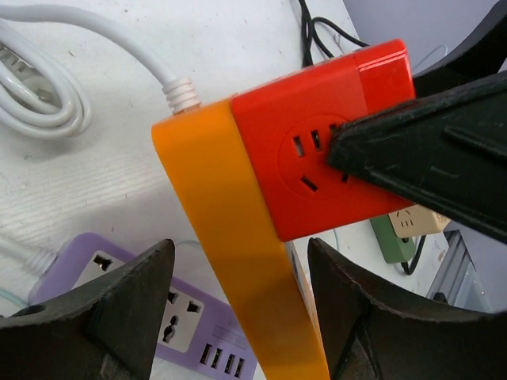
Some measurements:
From the wrist camera, does the orange rectangular plastic socket block at column 287, row 118 show up left or right of the gripper?
right
Quick one: lateral offset from the jaws to the purple power strip at column 217, row 351 (centimetres)? Just the number. Use signs: + is right.
-2.1
